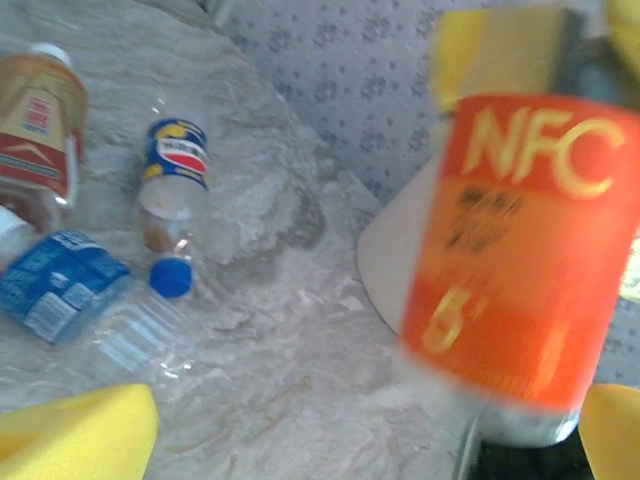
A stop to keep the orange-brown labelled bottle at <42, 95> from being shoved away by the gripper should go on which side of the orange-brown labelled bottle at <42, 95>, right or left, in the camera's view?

left

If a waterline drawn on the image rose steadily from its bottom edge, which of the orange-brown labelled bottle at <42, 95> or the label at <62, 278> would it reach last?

the orange-brown labelled bottle

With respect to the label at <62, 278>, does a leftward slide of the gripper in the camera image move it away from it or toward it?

toward it

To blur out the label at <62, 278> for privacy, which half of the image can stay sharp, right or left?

right

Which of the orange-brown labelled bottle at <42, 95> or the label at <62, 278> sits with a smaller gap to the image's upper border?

the orange-brown labelled bottle

